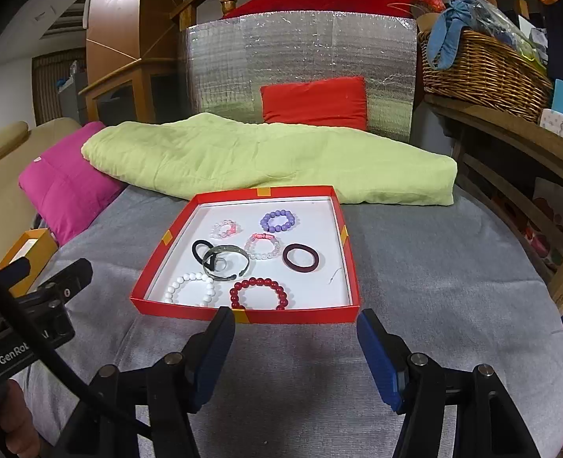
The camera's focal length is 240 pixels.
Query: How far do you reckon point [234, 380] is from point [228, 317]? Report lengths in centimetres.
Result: 12.9 cm.
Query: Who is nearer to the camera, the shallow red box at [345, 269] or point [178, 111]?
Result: The shallow red box at [345, 269].
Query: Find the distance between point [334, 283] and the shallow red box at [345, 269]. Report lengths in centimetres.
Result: 2.7 cm.
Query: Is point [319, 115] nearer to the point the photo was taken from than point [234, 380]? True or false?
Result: False.
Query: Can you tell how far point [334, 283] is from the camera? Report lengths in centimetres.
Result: 28.1 cm.
